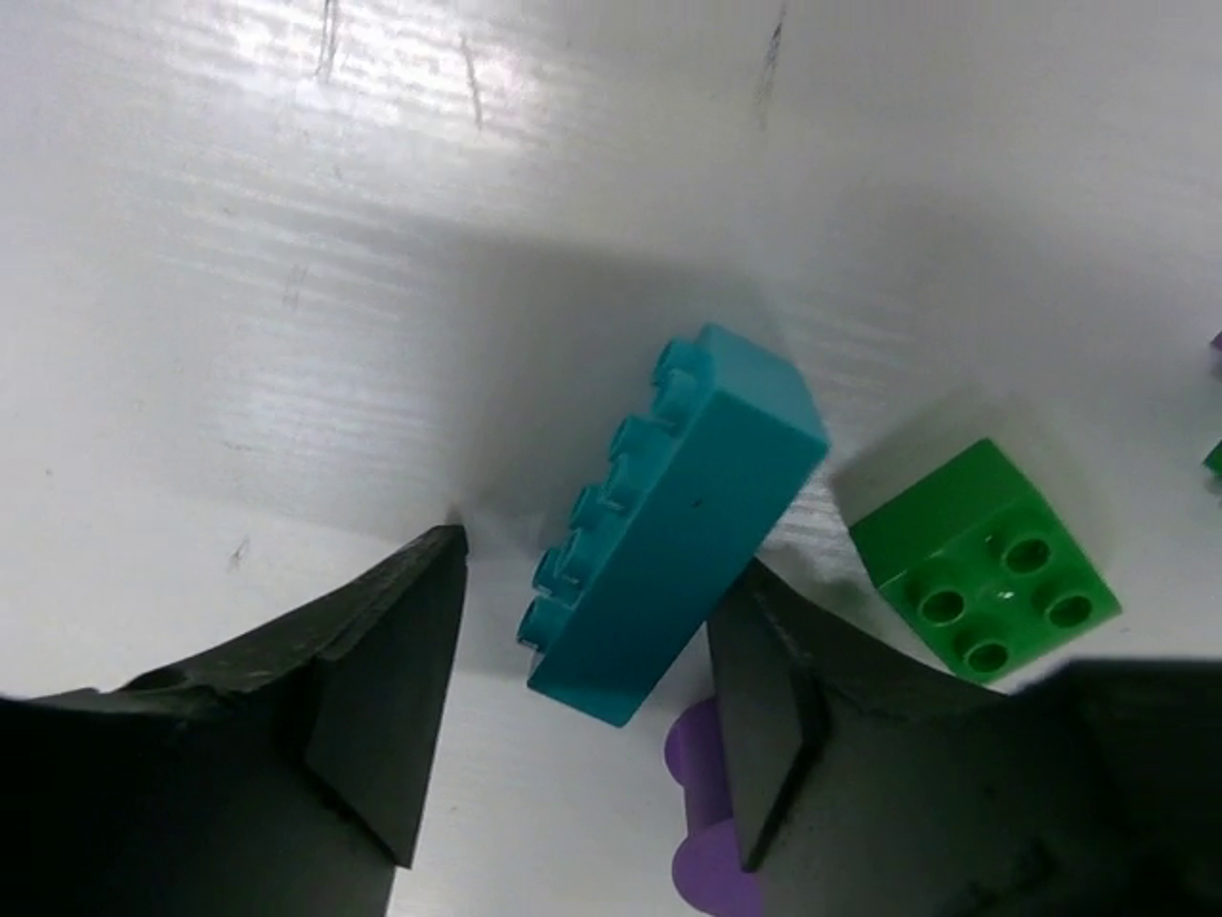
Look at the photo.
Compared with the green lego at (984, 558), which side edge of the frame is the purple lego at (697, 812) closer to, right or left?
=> Left
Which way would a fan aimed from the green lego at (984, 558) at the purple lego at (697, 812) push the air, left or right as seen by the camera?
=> Left
